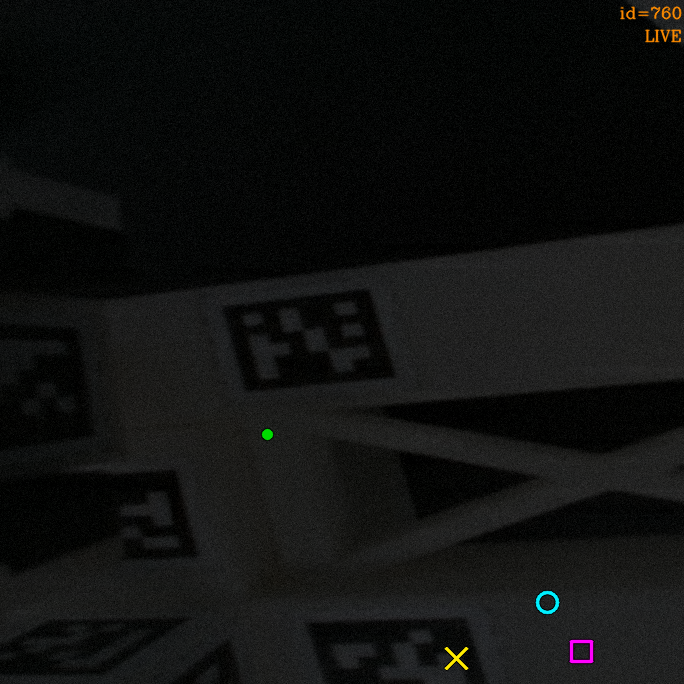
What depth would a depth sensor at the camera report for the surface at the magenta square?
Maybe 9.9 cm.

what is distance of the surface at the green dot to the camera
That's 11.7 cm.

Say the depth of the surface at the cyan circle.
Estimated at 10.0 cm.

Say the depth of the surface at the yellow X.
Looks like 10.2 cm.

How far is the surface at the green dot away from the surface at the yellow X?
That's roughly 5.2 cm.

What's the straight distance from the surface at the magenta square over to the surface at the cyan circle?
Approximately 1.0 cm.

